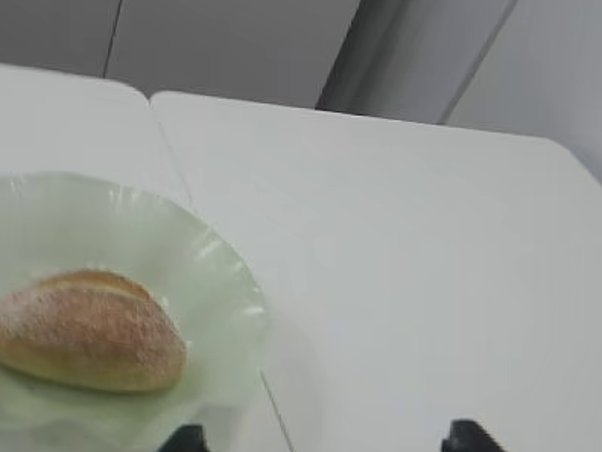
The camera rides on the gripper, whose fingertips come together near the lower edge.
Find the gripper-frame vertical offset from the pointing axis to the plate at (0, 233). down: 9.3cm
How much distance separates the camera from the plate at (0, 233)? 47.6cm
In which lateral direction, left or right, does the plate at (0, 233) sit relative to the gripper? left
